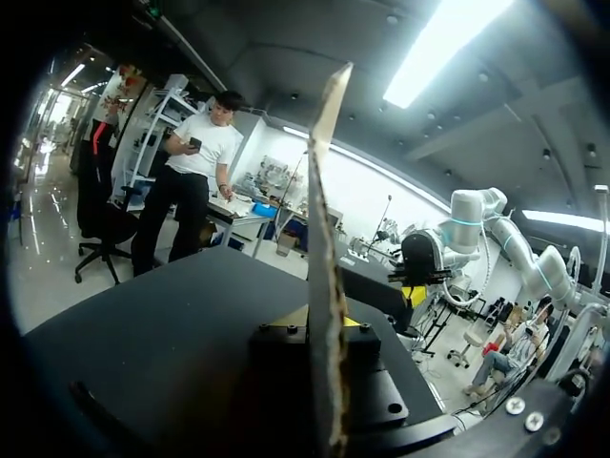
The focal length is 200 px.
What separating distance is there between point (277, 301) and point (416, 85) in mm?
2034

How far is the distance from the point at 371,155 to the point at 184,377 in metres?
4.806

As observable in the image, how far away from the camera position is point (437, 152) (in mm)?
3580

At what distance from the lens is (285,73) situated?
10.051 feet

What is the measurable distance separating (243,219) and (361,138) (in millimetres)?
3871

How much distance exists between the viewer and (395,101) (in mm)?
1694

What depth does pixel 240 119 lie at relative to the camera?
390.4 cm

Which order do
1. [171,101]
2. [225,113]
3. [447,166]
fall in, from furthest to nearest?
[447,166]
[171,101]
[225,113]

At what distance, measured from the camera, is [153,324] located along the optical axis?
0.736ft

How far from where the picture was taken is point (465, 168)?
3.447 metres

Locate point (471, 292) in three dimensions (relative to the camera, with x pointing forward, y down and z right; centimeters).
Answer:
(387.9, 146.5, 407.5)

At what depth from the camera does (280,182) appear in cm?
471.6

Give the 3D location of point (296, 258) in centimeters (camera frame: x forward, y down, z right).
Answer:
(372.0, 41.2, -32.4)

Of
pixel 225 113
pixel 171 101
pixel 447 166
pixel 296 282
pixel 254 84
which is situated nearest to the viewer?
pixel 296 282

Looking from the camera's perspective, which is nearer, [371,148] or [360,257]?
[360,257]

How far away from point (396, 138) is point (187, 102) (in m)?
4.278

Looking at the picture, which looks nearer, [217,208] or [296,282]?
[296,282]

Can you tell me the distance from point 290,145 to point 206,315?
16.374ft

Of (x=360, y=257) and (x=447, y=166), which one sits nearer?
(x=360, y=257)

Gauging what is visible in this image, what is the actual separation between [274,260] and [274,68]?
148.77 inches

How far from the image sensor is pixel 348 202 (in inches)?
185.99

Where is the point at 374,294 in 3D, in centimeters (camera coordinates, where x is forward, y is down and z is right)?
(119.8, 37.0, 37.9)

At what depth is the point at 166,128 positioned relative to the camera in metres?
1.829
